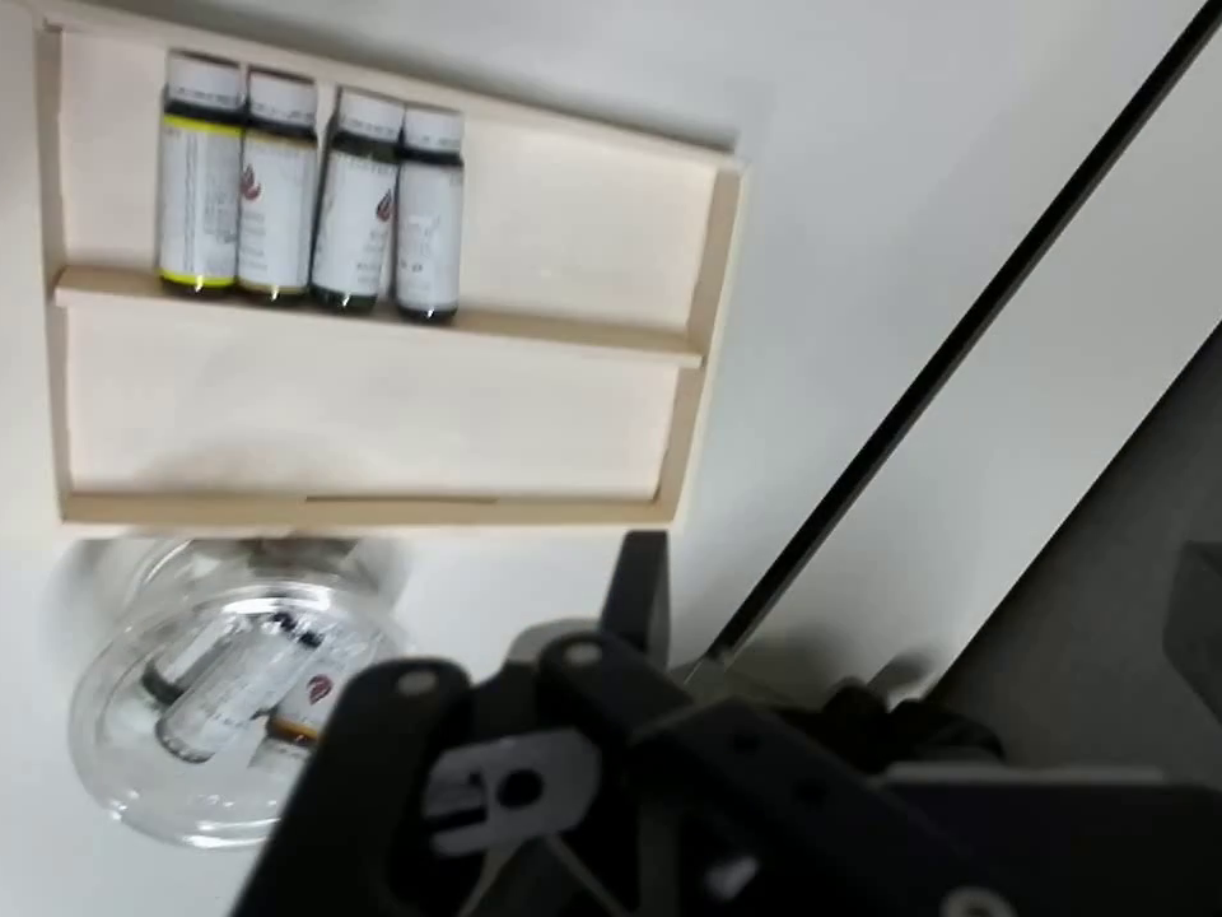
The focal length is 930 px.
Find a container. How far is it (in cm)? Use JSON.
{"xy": [122, 767], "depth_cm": 35.4}
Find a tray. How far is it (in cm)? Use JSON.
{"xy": [369, 414], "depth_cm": 39.2}
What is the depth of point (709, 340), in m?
0.422
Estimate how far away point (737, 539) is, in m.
0.502
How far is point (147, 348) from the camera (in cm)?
34.7
